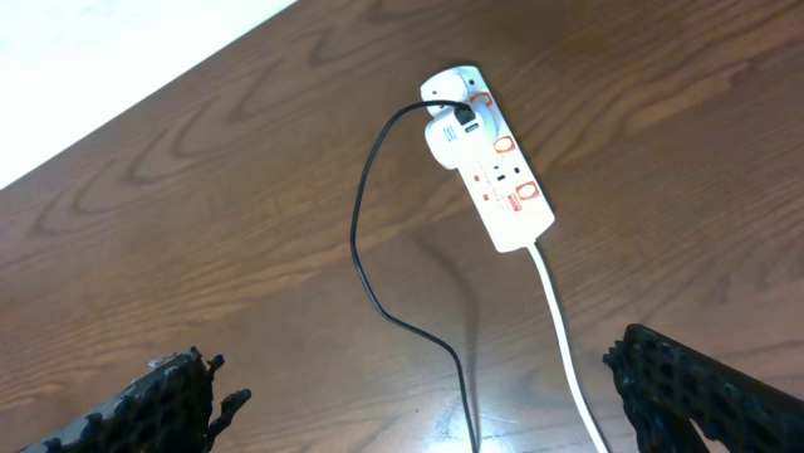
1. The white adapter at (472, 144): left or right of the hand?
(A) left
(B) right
B
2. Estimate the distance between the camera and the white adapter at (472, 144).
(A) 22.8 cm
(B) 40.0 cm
B
